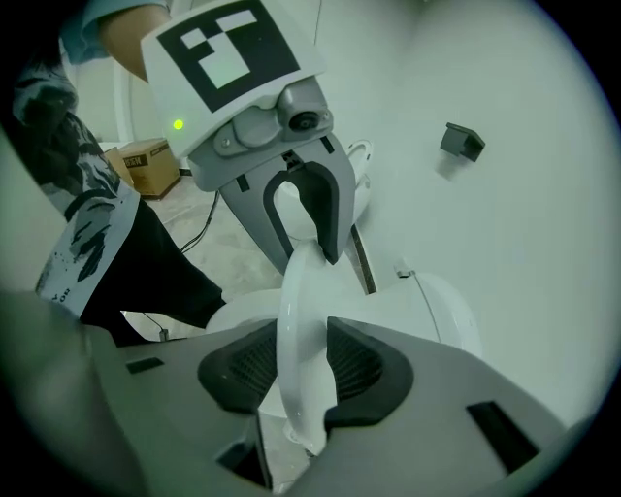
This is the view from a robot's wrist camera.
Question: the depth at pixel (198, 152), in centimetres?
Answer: 6.8 cm

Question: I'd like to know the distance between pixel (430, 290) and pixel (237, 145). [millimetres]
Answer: 471 mm

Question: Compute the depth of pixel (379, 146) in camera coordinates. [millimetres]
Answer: 1086 mm

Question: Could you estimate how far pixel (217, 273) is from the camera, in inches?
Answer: 31.8 in

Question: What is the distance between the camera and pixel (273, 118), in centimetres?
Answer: 7.0 cm

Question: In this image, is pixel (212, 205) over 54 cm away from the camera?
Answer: yes

